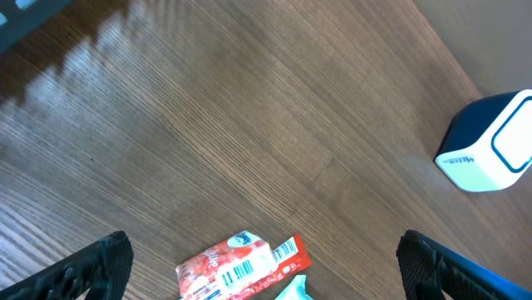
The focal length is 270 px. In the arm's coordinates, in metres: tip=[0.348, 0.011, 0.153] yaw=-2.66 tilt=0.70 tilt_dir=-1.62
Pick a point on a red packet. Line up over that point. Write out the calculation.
Red packet: at (291, 255)
Going straight down, the gripper lands at: (194, 208)
Error right in the image ≈ 0.096 m
Error up in the image ≈ -0.048 m
Image right, in the arm's axes = (cos(yaw), sin(yaw)) = (cos(-2.66), sin(-2.66)) = (-0.886, -0.463)
Image up, in the arm's axes = (-sin(yaw), cos(yaw)) = (0.463, -0.886)
Move = error right × image right + error up × image up = 0.096 × (-0.886, -0.463) + (-0.048) × (0.463, -0.886) = (-0.107, -0.002) m
New position = tip + move = (0.348, 0.011) + (-0.107, -0.002) = (0.241, 0.009) m
Length of the move = √((-0.107)² + (-0.002)²) = 0.107 m
Already lined up (within 0.02 m)? 0.107 ≥ 0.02, so no
